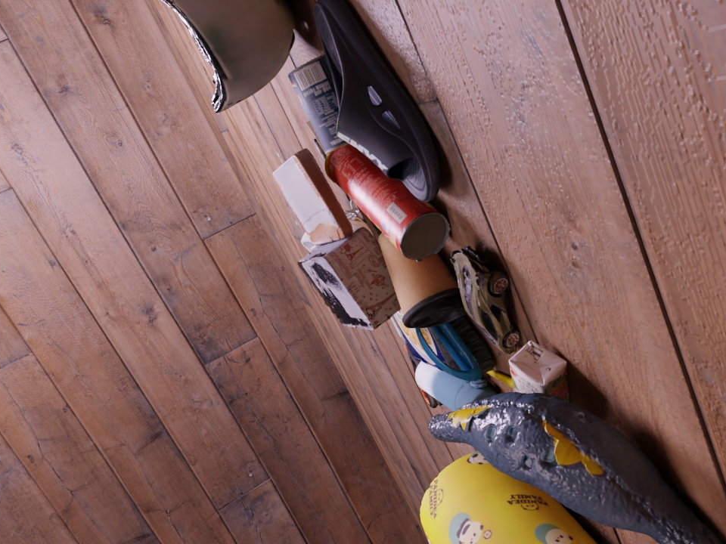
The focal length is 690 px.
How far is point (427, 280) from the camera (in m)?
0.868
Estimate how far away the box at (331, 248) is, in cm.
101.0
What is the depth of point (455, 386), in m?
1.051
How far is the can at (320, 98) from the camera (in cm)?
87.7
